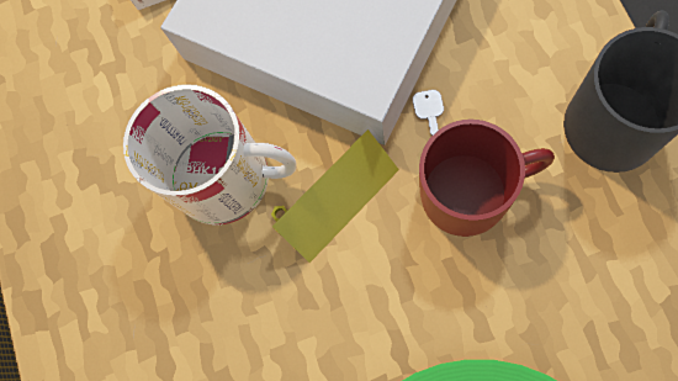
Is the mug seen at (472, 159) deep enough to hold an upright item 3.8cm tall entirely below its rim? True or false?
true
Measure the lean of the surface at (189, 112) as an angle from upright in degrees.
0°
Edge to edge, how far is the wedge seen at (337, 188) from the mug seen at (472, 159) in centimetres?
2.2cm
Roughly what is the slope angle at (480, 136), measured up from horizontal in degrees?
89°
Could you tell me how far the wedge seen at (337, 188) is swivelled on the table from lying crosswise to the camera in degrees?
46°
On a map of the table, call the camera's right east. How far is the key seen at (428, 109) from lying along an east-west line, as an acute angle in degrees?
81°
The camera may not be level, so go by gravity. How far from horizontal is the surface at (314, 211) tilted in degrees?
49°
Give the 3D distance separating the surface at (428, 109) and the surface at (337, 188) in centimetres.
11.0cm
